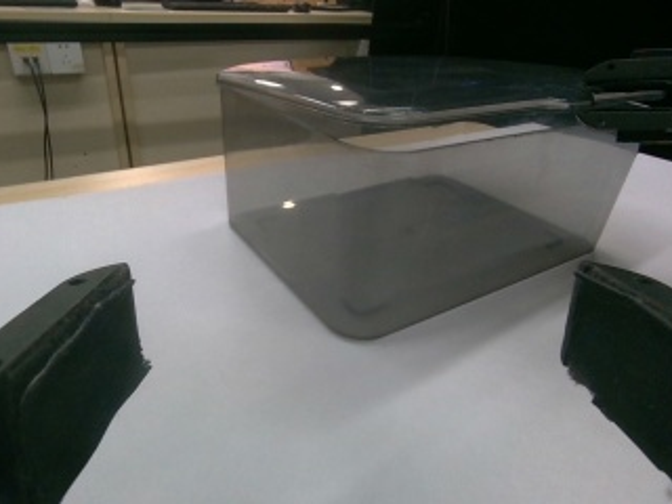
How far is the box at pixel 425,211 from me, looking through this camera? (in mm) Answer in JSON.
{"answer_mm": 204}
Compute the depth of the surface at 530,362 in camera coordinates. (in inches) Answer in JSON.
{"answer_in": 9.0}
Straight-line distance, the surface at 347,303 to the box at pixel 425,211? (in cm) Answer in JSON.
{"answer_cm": 5.6}
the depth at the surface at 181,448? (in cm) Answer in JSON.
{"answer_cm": 16.8}
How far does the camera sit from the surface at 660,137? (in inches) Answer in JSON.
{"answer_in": 8.4}
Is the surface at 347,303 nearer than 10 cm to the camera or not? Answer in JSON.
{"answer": false}
